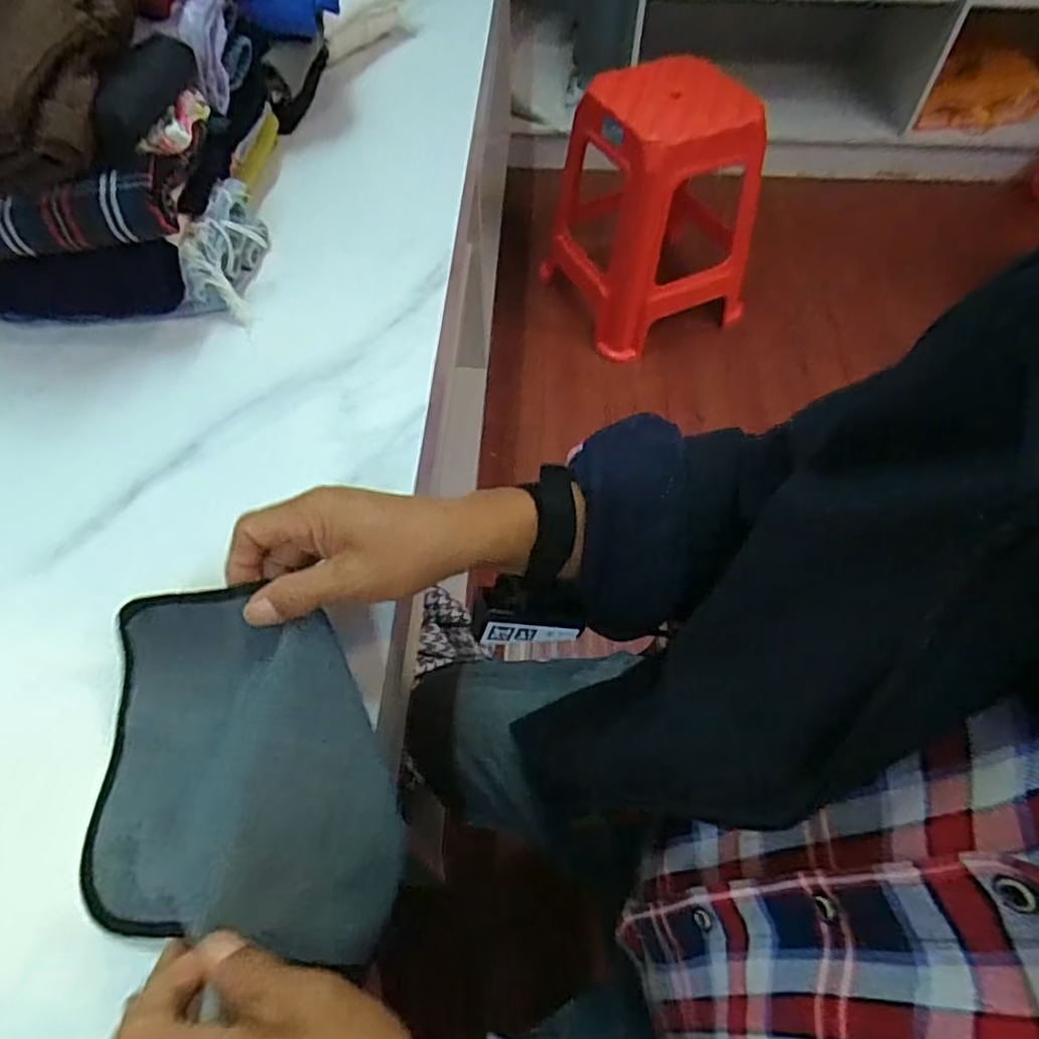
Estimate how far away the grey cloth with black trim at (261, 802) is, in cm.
37.0
